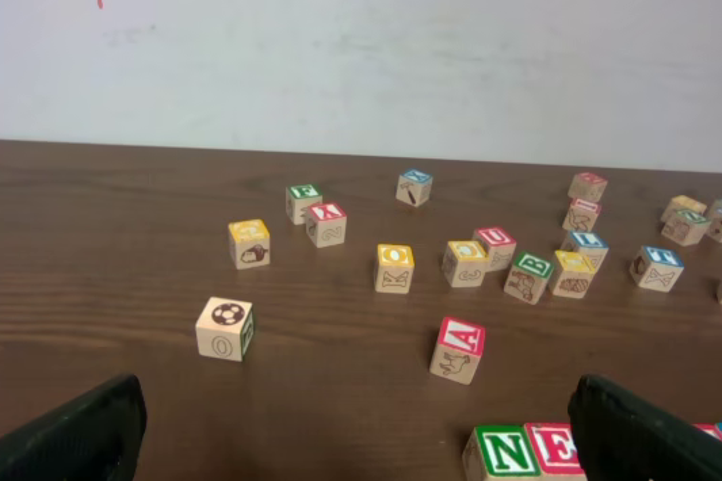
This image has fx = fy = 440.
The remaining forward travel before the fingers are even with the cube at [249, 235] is 10.6 inches.
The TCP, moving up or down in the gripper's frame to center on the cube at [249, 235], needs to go 3.3 inches down.
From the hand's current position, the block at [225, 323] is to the left.
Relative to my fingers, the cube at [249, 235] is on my left.
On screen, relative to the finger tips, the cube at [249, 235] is higher.
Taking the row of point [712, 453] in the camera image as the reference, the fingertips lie above it.
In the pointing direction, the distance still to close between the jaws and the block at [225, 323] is 6.5 inches.
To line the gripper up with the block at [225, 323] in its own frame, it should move 3.3 inches left and 4.0 inches down.
